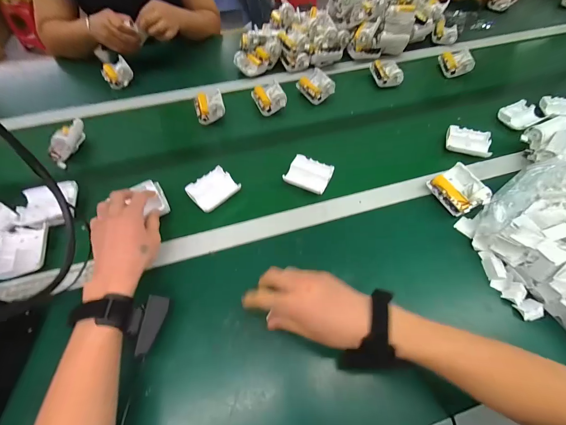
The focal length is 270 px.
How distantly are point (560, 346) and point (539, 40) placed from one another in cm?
113.5

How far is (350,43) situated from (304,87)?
0.751 feet

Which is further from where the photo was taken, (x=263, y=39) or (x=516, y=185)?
(x=263, y=39)

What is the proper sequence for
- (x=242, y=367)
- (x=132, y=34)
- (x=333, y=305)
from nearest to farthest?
(x=333, y=305), (x=242, y=367), (x=132, y=34)

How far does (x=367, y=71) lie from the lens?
70.8 cm

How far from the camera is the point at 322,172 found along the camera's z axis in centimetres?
50.6

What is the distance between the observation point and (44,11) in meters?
0.706

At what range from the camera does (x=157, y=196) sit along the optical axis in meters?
0.450

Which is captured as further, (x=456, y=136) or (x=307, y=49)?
(x=307, y=49)

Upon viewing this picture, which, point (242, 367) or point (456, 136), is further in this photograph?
point (456, 136)

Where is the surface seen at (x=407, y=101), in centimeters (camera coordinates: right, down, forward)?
(30.3, -27.0, 65.1)

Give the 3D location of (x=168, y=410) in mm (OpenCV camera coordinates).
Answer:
(-138, 239, 323)

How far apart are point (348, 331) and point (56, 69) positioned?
1.056m

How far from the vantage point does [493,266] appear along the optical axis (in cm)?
40.2

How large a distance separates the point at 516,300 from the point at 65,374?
1.835ft

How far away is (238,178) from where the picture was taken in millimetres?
684

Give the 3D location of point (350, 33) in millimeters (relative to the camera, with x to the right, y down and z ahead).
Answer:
(186, -498, 744)

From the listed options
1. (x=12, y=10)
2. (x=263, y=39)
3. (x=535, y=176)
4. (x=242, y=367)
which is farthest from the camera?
(x=12, y=10)

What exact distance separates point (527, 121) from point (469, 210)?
0.323 m

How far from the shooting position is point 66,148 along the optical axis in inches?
21.28

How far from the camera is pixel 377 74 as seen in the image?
2.229 ft

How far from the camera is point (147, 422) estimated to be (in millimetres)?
312

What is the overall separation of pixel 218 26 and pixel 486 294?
3.307ft
